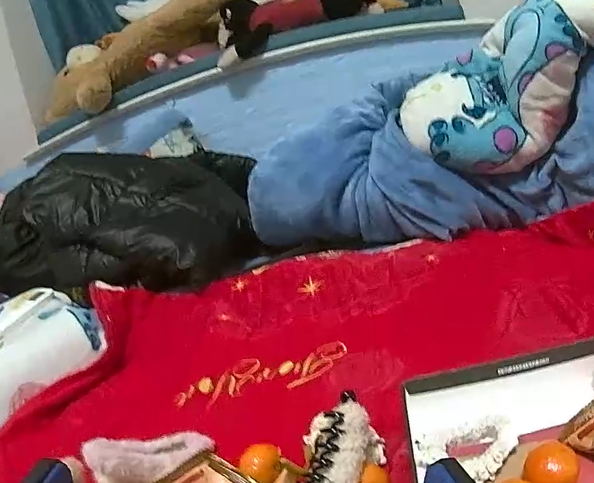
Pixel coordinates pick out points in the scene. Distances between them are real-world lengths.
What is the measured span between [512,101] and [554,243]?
228 mm

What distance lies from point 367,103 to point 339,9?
1.685 feet

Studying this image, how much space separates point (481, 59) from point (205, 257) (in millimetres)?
612

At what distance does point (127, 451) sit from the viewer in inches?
10.01

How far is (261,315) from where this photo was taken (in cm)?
57.5

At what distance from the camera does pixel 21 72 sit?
1.267 metres

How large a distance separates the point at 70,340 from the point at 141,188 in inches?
15.37

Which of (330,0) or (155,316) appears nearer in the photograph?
(155,316)

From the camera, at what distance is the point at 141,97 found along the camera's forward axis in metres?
1.218

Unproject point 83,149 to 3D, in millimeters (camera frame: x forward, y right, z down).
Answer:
(1311, -717, -354)

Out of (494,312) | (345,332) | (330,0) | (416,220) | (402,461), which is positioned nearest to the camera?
(402,461)

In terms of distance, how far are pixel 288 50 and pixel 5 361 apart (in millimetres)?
1041

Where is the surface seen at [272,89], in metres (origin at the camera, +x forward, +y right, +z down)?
(1.189, -0.062, -0.452)

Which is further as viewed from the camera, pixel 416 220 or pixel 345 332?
pixel 416 220

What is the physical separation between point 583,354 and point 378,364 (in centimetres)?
20.0

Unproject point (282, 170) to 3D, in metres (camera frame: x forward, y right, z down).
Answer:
(0.732, -0.024, -0.124)

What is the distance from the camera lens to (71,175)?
31.02 inches

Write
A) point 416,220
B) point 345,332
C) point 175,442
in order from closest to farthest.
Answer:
point 175,442, point 345,332, point 416,220

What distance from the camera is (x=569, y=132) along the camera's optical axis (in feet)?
1.736

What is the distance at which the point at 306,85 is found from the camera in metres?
1.174

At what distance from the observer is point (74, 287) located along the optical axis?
711 mm

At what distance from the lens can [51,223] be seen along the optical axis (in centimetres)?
72.9

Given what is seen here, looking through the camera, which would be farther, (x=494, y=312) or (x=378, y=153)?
(x=378, y=153)
